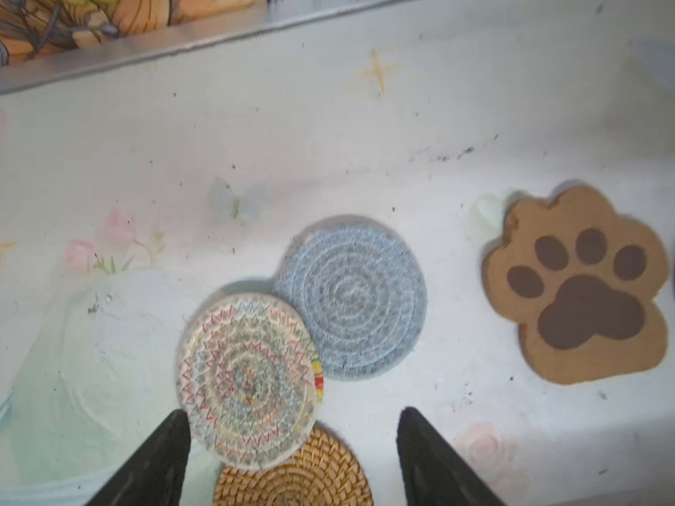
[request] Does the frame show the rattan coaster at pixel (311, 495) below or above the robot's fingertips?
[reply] Below
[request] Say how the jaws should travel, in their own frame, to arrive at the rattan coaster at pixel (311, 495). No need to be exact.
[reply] 12 mm right, 137 mm down and 51 mm forward
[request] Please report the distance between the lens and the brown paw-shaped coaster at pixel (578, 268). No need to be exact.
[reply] 204 mm
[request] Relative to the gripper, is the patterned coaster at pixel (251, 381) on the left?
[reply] Yes
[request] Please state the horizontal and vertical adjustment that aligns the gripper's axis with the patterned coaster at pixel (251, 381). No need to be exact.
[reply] 29 mm left and 77 mm down
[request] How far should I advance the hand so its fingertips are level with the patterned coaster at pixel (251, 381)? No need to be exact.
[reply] 88 mm
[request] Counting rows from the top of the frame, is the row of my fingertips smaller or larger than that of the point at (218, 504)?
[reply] Smaller
